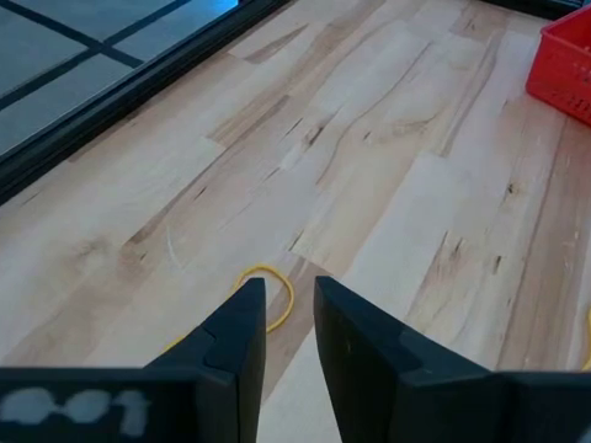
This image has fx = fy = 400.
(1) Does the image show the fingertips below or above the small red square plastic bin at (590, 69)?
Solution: In the image, the fingertips are below the small red square plastic bin at (590, 69).
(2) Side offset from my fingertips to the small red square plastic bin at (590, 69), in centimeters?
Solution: It comes to 27.0 cm right.
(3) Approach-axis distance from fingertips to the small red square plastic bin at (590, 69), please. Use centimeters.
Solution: 26.3 cm from the fingertips.
